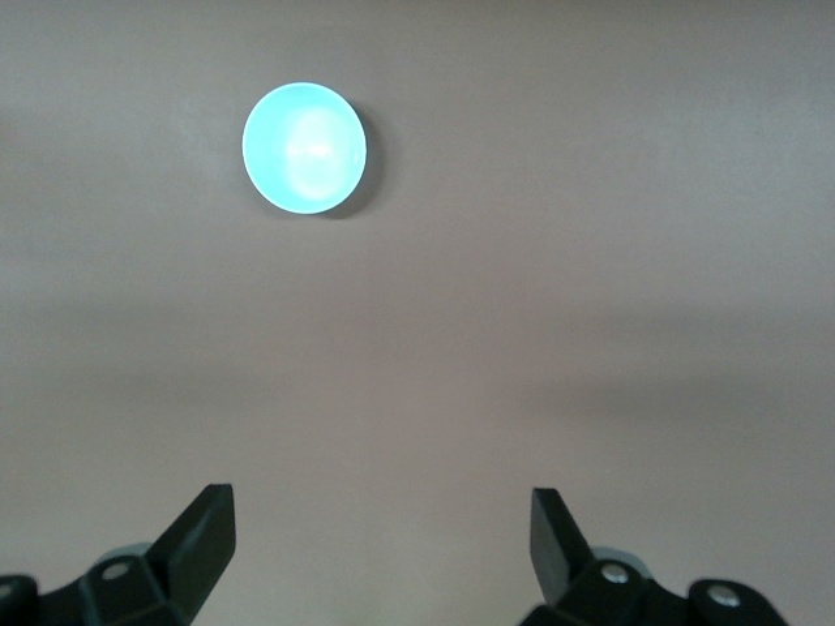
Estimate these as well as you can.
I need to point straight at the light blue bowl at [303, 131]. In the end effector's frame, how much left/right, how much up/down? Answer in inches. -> Left 4.1 in, up 8.1 in
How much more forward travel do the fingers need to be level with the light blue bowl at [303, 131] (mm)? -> 374 mm
